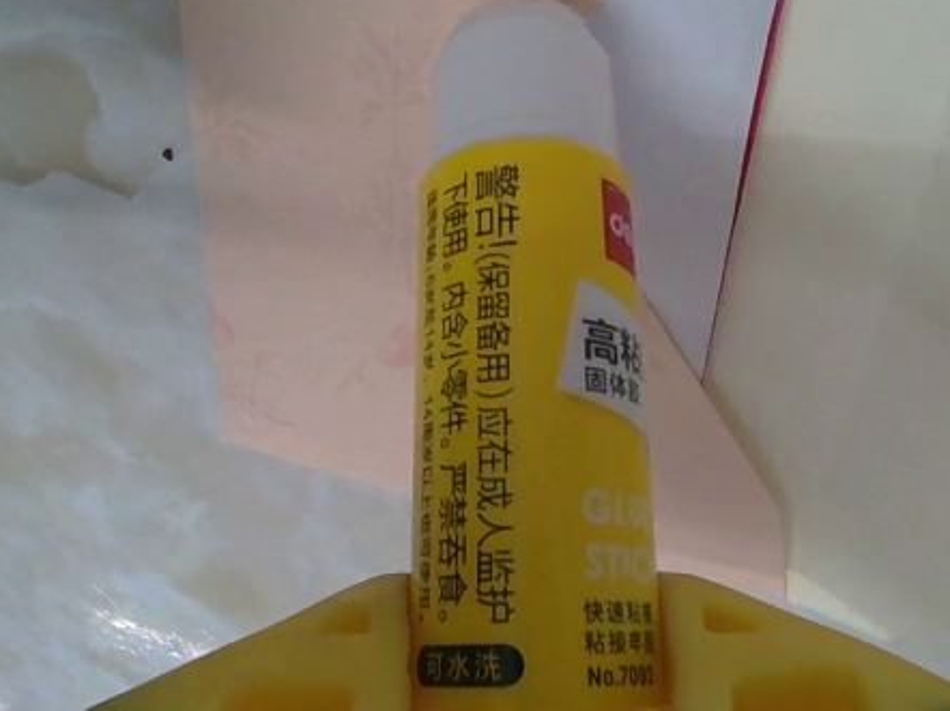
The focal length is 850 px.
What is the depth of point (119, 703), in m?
0.07
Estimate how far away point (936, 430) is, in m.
0.12
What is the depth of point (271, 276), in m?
0.15
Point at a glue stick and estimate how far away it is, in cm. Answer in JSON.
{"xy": [536, 619], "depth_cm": 7.2}
